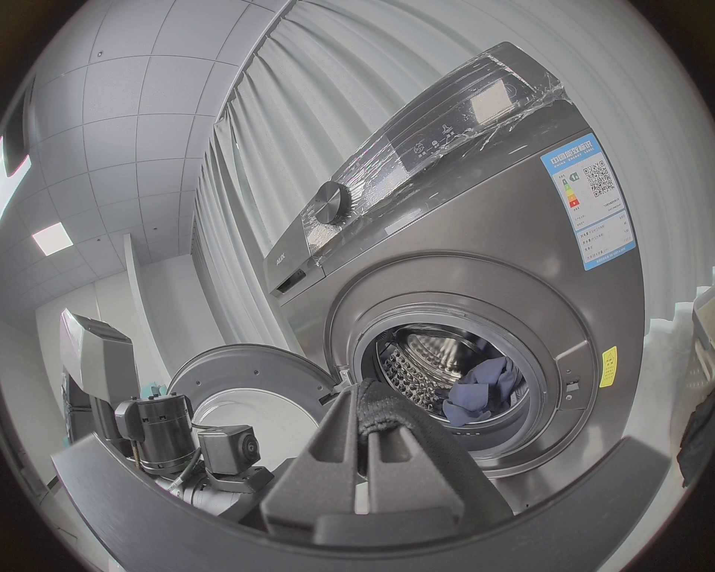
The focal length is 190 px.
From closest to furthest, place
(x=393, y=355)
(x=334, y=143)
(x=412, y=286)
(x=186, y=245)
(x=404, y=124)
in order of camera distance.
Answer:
(x=404, y=124) → (x=412, y=286) → (x=393, y=355) → (x=334, y=143) → (x=186, y=245)

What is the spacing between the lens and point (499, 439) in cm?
22.6

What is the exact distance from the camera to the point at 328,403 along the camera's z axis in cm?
35.5

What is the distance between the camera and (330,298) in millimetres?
324

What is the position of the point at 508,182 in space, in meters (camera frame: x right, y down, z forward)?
(0.135, -0.093, 0.134)

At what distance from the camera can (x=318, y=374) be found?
367 millimetres

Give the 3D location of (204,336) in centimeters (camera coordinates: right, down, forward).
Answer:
(-283.8, 92.5, 293.7)

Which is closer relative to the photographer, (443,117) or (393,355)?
(443,117)

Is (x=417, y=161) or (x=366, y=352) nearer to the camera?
(x=417, y=161)

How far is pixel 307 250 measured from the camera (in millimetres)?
307

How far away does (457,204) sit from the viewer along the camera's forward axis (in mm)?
168

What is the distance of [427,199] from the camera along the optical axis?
184 mm

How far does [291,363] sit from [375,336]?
0.591 ft

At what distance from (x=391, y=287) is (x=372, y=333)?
0.08 metres

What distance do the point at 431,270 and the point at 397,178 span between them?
0.11m

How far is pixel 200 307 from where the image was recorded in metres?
3.06

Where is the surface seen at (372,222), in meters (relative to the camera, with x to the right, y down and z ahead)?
(0.017, -0.077, 0.230)

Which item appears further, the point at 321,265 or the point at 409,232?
the point at 321,265

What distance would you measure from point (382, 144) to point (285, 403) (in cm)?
45.5

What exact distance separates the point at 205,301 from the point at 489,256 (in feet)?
14.18

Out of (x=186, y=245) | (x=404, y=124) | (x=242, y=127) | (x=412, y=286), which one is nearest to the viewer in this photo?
(x=404, y=124)

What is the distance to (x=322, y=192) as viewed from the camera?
0.819 feet

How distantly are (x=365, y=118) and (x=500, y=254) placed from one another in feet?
2.95
